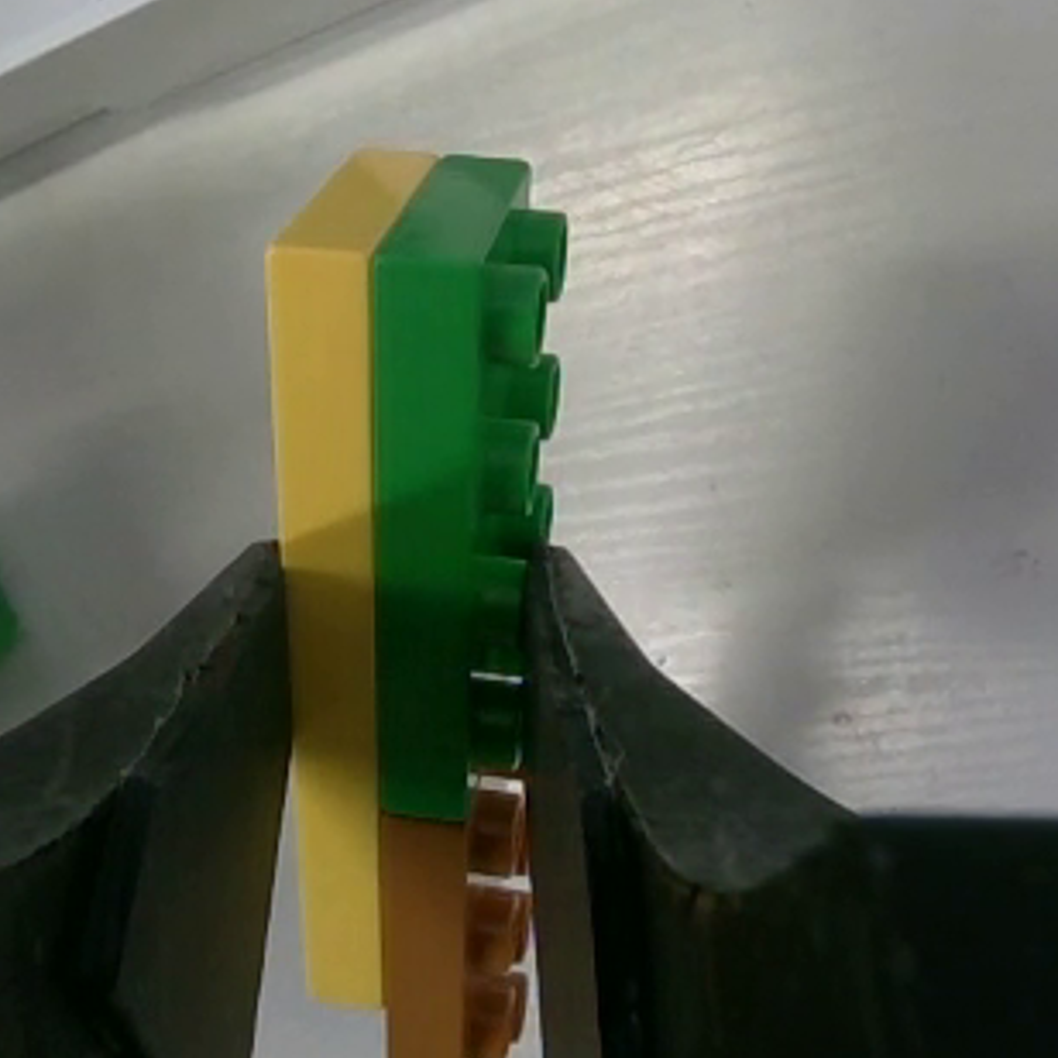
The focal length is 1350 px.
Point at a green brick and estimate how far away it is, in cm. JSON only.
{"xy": [472, 266], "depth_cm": 11.9}
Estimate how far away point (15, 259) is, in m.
0.309
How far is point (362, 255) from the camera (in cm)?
11.9
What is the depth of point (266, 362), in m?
0.278
